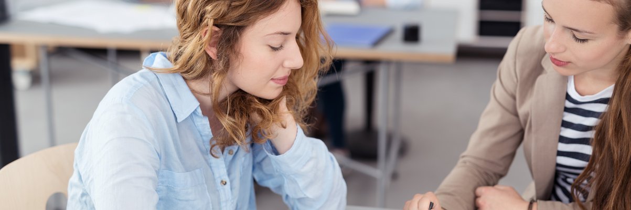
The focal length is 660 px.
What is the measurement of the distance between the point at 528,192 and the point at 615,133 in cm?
38

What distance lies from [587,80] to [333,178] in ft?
1.62

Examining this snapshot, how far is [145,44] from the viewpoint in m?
2.32

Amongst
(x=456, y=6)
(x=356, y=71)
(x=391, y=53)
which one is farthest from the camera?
(x=456, y=6)

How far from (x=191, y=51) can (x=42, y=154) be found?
344 millimetres

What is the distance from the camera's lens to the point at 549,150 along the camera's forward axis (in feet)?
4.06

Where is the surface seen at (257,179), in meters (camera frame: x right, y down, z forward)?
(-0.11, 0.14, 1.27)

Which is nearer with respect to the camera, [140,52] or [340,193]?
[340,193]

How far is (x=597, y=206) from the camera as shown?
1.13 meters

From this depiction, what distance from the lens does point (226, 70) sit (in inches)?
41.6

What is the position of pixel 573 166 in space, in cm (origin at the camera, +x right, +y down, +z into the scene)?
(48, 11, 124)

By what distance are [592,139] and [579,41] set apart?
0.74 feet

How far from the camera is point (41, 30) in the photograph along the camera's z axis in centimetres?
244

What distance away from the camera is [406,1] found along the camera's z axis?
315 cm

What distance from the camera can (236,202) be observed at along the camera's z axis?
120 centimetres

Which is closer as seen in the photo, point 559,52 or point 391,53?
point 559,52

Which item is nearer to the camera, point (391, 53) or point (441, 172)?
point (391, 53)

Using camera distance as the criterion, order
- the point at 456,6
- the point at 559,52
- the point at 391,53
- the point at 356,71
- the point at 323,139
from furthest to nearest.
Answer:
the point at 456,6
the point at 323,139
the point at 356,71
the point at 391,53
the point at 559,52

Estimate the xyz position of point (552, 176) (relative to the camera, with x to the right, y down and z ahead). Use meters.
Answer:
(0.45, 0.14, 1.27)

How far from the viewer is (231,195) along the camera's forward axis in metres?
1.14

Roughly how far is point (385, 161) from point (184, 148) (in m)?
1.65

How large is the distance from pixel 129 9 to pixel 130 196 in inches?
82.1

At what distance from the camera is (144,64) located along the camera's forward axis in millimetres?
1088
